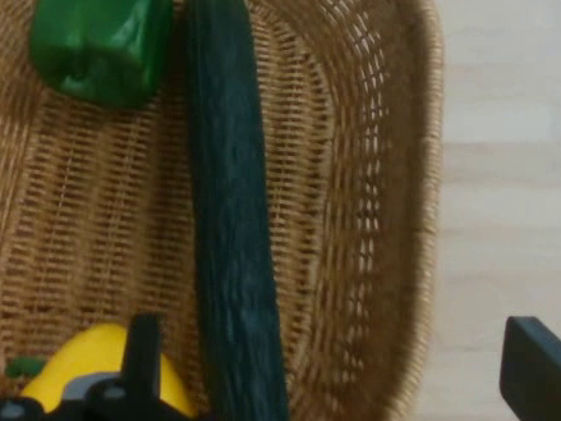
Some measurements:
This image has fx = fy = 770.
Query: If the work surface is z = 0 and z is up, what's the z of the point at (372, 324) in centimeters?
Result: Its height is 4.4 centimetres.
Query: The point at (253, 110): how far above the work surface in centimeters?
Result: It's 5.8 centimetres up.
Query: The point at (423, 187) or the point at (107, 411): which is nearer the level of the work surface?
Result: The point at (423, 187) is lower.
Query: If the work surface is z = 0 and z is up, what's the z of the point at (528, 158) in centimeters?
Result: Its height is 0.0 centimetres.
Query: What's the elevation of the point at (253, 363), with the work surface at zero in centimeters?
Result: Its height is 8.0 centimetres.
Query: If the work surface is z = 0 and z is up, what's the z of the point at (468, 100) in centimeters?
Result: It's 0.0 centimetres up.
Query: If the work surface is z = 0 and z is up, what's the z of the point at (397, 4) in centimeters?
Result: Its height is 6.2 centimetres.
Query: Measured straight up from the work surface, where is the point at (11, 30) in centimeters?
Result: It's 2.6 centimetres up.
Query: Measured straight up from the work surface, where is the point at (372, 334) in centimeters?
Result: It's 4.5 centimetres up.
